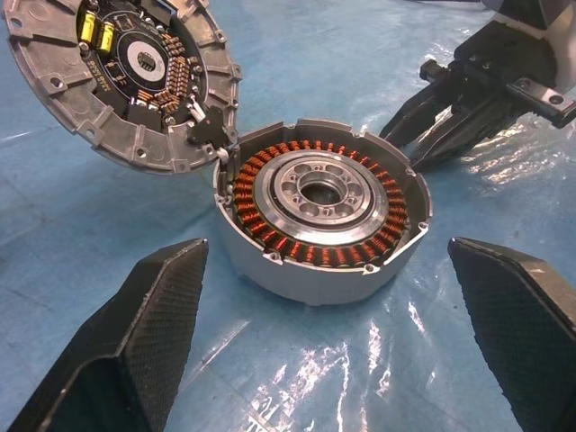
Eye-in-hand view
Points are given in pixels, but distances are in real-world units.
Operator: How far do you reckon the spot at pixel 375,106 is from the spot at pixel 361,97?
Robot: 1.4 cm
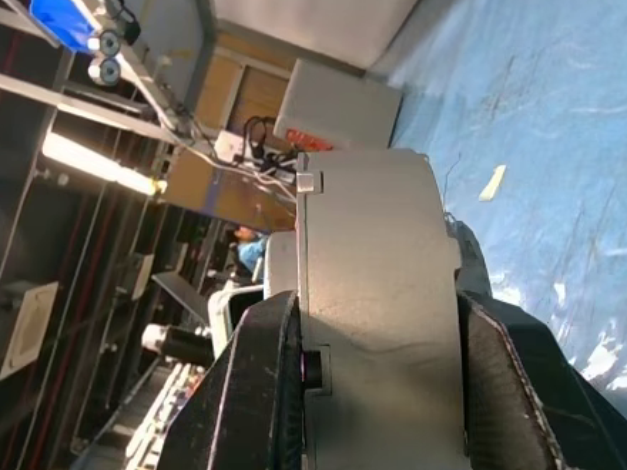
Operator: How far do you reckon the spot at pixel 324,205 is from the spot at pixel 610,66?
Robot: 25.1 cm
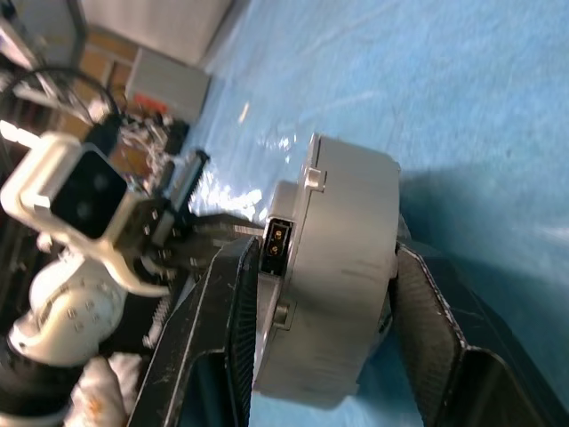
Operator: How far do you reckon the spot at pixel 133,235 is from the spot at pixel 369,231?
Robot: 14.4 cm
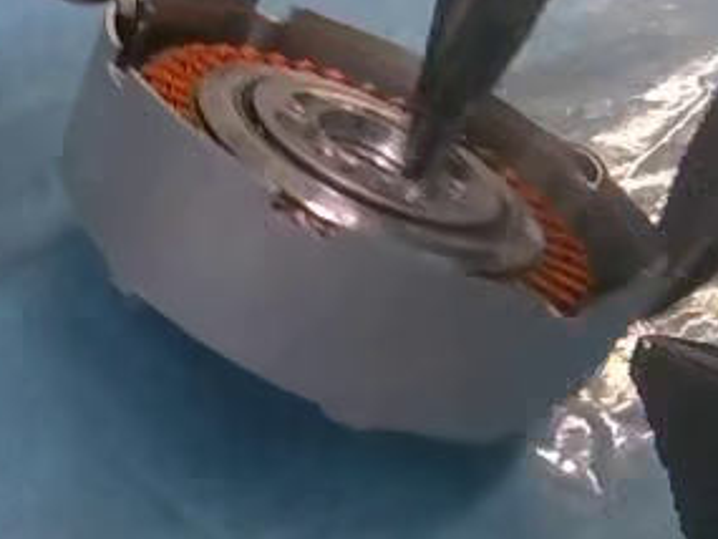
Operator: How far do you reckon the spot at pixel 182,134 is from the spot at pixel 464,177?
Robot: 5.8 cm
